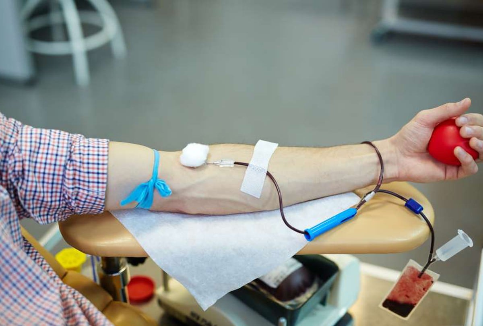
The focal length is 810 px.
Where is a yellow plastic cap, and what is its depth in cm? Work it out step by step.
Pixel: (71, 258)
Opposite edges: (55, 254), (84, 262)
Span in pixels = √((84 - 55)² + (262 - 254)²) = 30 px
True span ≈ 5.1 cm
Distance from the camera = focal length · true span / span in pixels = 810 · 5.1 / 30 = 137.7 cm
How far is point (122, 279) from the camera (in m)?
1.221
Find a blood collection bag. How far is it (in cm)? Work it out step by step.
Pixel: (408, 290)
Opposite edges: (391, 313), (426, 269)
Span in pixels = √((426 - 391)² + (313 - 269)²) = 56 px
True span ≈ 7.7 cm
Distance from the camera = focal length · true span / span in pixels = 810 · 7.7 / 56 = 111.4 cm
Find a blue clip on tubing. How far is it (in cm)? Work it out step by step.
Pixel: (329, 224)
Opposite edges: (305, 236), (357, 210)
Span in pixels = √((357 - 305)² + (236 - 210)²) = 58 px
True span ≈ 7.7 cm
Distance from the camera = focal length · true span / span in pixels = 810 · 7.7 / 58 = 107.5 cm
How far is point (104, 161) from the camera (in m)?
1.077
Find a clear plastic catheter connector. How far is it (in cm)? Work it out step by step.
Pixel: (223, 163)
Opposite edges: (206, 162), (234, 163)
Span in pixels = √((234 - 206)² + (163 - 162)²) = 28 px
True span ≈ 3.9 cm
Distance from the camera = focal length · true span / span in pixels = 810 · 3.9 / 28 = 112.8 cm
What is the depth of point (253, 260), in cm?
107.0
